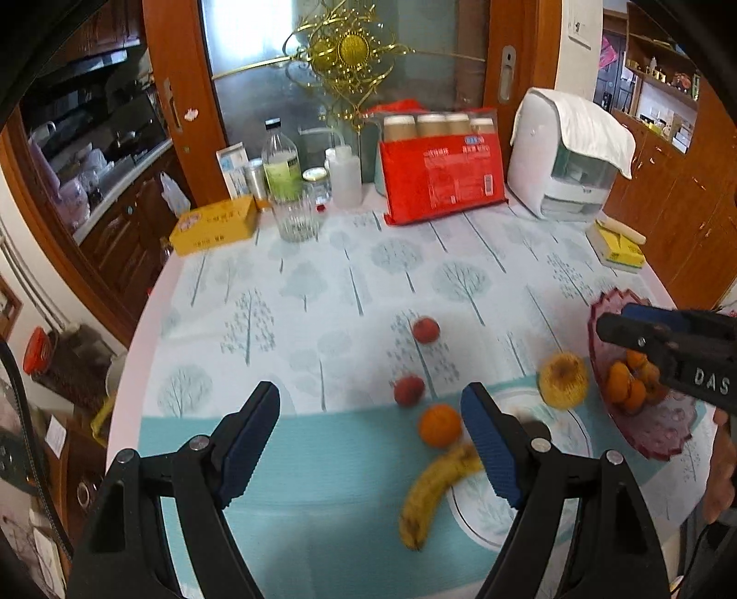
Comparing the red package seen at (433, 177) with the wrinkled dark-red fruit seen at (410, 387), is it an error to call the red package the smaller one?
yes
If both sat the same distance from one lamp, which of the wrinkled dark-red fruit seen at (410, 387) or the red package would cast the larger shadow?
the red package
